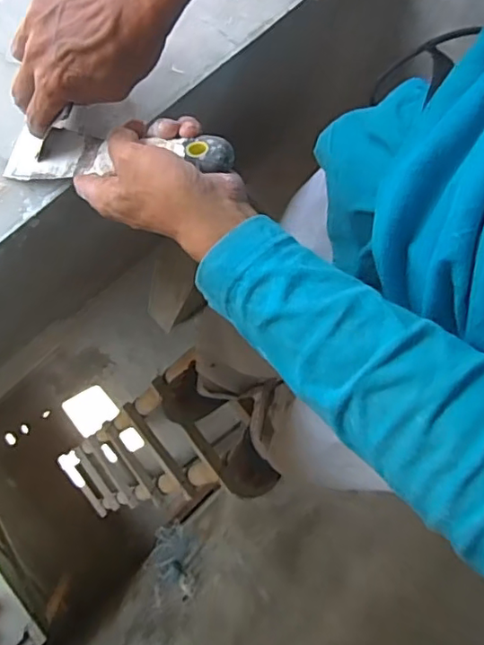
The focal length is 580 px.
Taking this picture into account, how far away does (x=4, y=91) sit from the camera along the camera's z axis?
44.7 cm

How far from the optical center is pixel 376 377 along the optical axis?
319mm

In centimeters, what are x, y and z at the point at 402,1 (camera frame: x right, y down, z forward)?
(15.9, -33.6, 57.6)

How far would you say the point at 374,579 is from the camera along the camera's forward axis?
162.6cm

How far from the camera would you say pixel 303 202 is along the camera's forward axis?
568mm

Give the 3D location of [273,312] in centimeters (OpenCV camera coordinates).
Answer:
(1.3, -1.1, 33.2)

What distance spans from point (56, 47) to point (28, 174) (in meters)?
0.126

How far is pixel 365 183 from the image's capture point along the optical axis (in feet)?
1.456

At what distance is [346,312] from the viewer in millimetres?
329

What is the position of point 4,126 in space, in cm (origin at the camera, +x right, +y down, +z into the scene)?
(-20.4, -17.2, 44.5)

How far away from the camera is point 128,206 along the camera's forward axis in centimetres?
35.0

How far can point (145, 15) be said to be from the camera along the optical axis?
1.047 ft

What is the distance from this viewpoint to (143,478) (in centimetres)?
280.0
